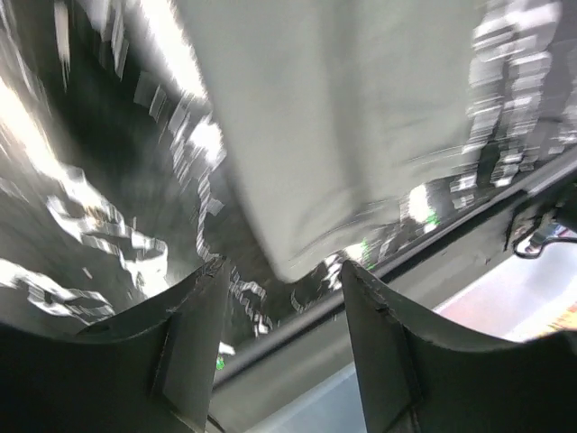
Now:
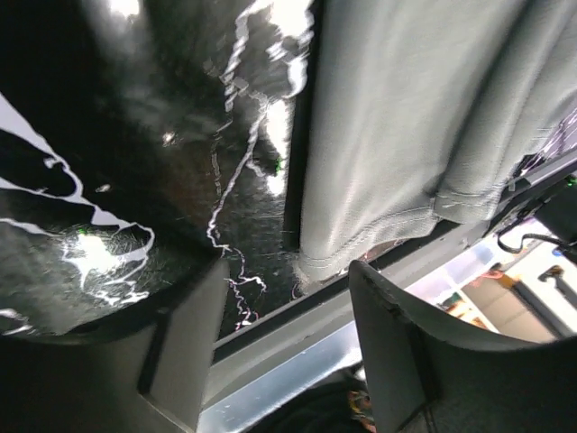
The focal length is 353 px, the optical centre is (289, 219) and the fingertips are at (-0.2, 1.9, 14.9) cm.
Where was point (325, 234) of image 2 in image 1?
[278, 245]
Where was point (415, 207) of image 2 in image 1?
[350, 221]
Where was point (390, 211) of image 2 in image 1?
[335, 226]
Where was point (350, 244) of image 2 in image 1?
[306, 250]
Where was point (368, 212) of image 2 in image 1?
[312, 228]
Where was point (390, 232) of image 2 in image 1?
[342, 241]
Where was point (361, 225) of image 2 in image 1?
[312, 237]
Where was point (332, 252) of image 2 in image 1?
[291, 257]
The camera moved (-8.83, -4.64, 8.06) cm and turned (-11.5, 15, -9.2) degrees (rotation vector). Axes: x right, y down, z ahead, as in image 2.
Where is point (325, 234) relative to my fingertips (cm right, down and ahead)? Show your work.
Match in image 1: (278, 245)
Lens distortion: small
Corrected for the turn = (278, 245) rotated by (11.5, -15, 9.2) degrees = (184, 163)
Shift in x = 184 - 325 = -141 px
Pixels from centre = 184 - 289 = -105 px
Depth = (focal length * move right - pixels from centre * move ahead) / shift = (353 * (-8.83) - (-105) * 8.06) / (-141) = (-3116.99 - (-846.3)) / (-141) = -2270.69 / (-141) = 16.1 cm
Right of the camera = (x - centre x) * depth / focal length = (325 - 289) * 16.1 / 353 = 1.6 cm
Down from the camera = (y - centre y) * depth / focal length = (234 - 219) * 16.1 / 353 = 0.7 cm
Offset = (right, down, depth) - fingertips = (1.6, 0.7, 16.1) - (-0.2, 1.9, 14.9) = (1.8, -1.2, 1.2) cm
Between the fingers? no
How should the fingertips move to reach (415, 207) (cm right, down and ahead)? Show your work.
Match in image 1: (350, 221)
Lens distortion: small
Corrected for the turn = (350, 221) rotated by (11.5, -15, 9.2) degrees = (262, 152)
Shift in x = 262 - 415 = -153 px
Pixels from centre = 262 - 289 = -27 px
Depth = (focal length * move right - pixels from centre * move ahead) / shift = (353 * (-8.83) - (-27) * 8.06) / (-153) = (-3116.99 - (-217.62)) / (-153) = -2899.37 / (-153) = 19.0 cm
Right of the camera = (x - centre x) * depth / focal length = (415 - 289) * 19.0 / 353 = 6.8 cm
Down from the camera = (y - centre y) * depth / focal length = (207 - 219) * 19.0 / 353 = -0.6 cm
Offset = (right, down, depth) - fingertips = (6.8, -0.6, 19.0) - (-0.2, 1.9, 14.9) = (7.0, -2.5, 4.1) cm
Between the fingers? no
